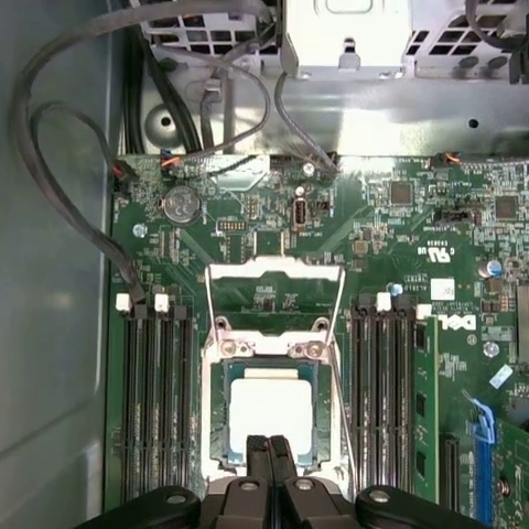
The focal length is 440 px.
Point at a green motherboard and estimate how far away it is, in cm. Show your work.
Position in the image: (438, 248)
Endpoints: (353, 482), (359, 158)
Apparent size = √((359 - 353)² + (482 - 158)²) = 324 px
Real size ≈ 17.8 cm
Distance = focal length · real size / apparent size = 440 · 17.8 / 324 = 24.2 cm
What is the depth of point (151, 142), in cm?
26.7
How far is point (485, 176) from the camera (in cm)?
24.4
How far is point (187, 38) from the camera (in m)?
0.24
